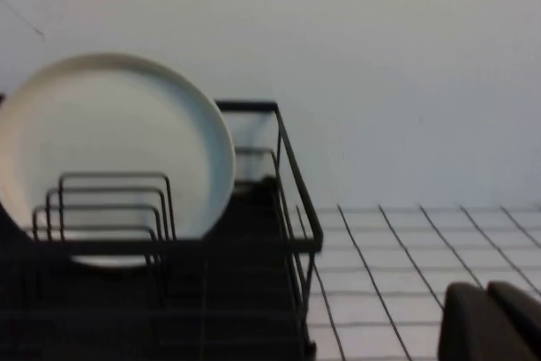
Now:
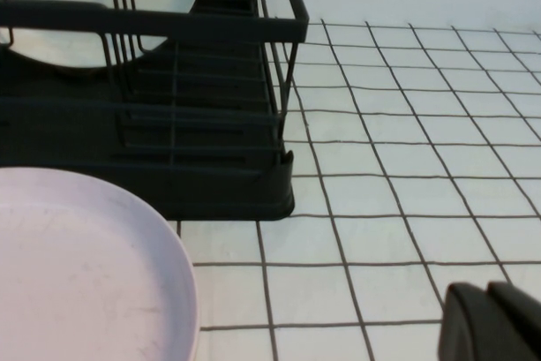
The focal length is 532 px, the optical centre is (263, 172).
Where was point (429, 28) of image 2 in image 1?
[439, 209]
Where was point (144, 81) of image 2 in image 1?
[179, 277]
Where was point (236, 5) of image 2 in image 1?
[260, 204]
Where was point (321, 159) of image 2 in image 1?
[344, 343]
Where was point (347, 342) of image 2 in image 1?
out of view
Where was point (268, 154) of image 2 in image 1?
[292, 345]
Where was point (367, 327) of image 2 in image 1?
out of view
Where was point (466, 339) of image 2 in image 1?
on the gripper
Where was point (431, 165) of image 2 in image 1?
hidden
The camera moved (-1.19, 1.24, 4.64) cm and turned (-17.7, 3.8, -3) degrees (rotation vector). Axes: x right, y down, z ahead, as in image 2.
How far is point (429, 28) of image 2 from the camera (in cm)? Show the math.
In image 1: (439, 209)
Lens distortion: small
Without the rotation = (439, 209) rotated by (17.7, -3.8, 3) degrees = (406, 51)
Parallax in x = 406 - 429 = -23 px
Pixels from centre = 406 - 263 = 143 px
Depth = (focal length * move right - pixels from centre * move ahead) / parallax = (532 * (-1.19) - 143 * 4.64) / (-23) = (-633.08 - 663.52) / (-23) = -1296.6 / (-23) = 56.4 cm
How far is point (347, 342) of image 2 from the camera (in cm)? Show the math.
In image 1: out of view, so can't triangulate
Depth by eye: about 27.9 cm
